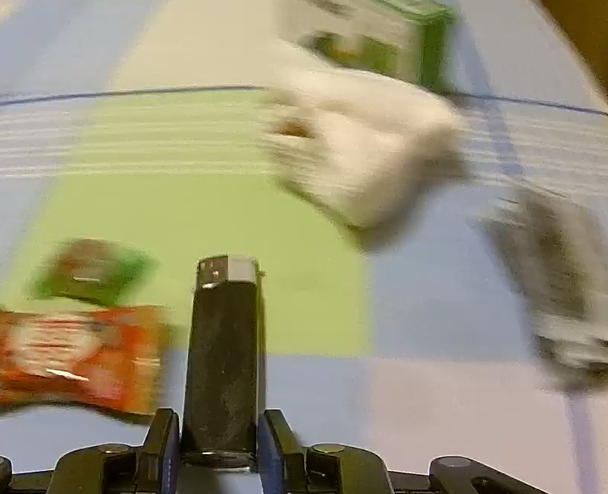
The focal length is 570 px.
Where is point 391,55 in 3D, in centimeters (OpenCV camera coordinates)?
(4.7, -9.8, 28.1)

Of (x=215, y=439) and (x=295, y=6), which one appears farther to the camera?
(x=295, y=6)

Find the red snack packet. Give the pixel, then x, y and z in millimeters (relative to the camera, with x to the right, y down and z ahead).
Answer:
[69,358], at (-77, 37, 176)

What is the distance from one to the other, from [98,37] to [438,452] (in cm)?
35.3

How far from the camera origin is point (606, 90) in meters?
0.807

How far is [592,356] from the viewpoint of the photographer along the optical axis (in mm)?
171

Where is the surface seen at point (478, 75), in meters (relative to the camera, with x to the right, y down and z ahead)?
(0.109, -0.105, 0.330)

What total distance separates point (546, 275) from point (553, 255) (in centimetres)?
1.2

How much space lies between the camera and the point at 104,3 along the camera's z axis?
422mm

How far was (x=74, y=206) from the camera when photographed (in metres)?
0.250

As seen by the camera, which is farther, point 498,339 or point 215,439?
point 498,339

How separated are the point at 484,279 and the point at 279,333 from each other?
0.084 metres

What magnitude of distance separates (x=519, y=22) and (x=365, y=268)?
282 millimetres

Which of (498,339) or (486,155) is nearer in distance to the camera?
(498,339)

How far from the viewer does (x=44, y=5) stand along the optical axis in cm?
43.0

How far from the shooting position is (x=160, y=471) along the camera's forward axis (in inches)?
3.66

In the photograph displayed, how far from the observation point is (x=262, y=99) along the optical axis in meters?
0.309

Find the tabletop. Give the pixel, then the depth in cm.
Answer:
[487, 431], 17.3 cm

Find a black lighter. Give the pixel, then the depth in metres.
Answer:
[223,360], 0.154 metres

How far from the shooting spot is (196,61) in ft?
1.119
